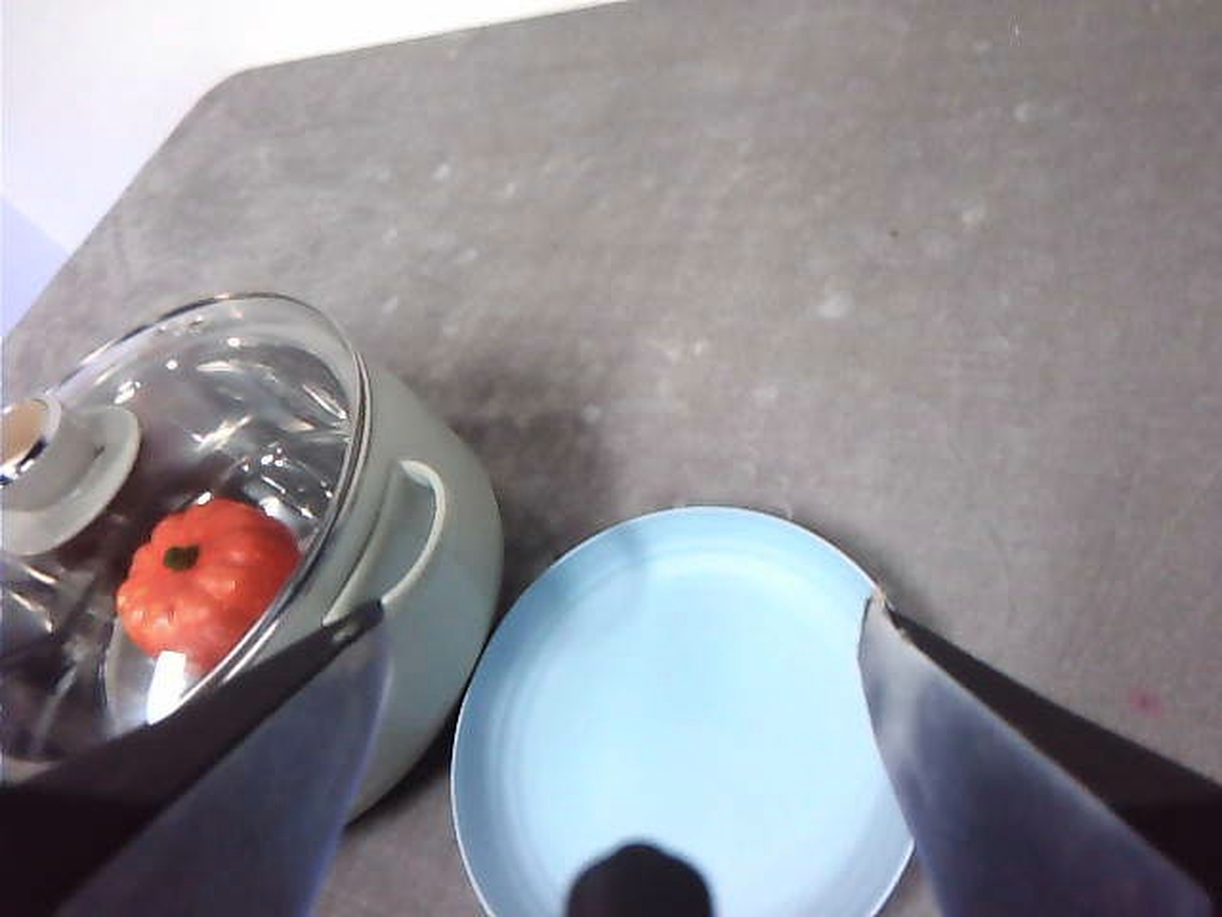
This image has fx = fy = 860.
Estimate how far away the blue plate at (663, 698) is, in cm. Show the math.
True size ≈ 14.4 cm
Opposite edges: (682, 511), (682, 858)
Size in the image = 858 − 511 = 347 px
Depth = focal length × true size / size in the image = 860 × 14.4 / 347 = 35.7 cm
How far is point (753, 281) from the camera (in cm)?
49.0
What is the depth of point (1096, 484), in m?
0.36
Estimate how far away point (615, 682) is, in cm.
38.6
